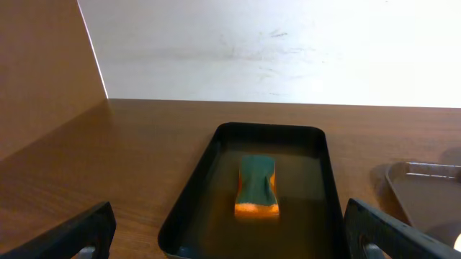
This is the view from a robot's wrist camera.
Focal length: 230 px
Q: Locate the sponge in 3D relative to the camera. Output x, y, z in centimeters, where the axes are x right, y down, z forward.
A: (3.3, 9.5, 29.7)
